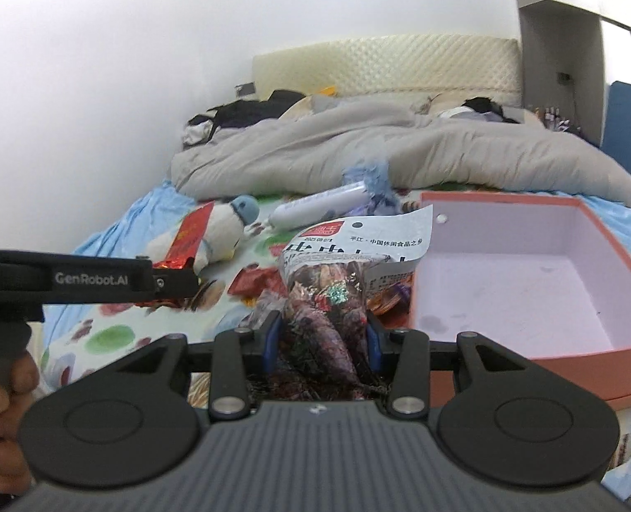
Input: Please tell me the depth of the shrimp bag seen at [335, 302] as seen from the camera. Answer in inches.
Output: 5.0 in
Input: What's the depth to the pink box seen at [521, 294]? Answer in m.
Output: 0.394 m
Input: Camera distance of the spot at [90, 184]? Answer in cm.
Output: 122.0 cm
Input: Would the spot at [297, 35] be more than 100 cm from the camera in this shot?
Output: yep
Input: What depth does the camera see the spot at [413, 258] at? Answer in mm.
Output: 170 mm
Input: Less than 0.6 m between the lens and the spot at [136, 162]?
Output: nope
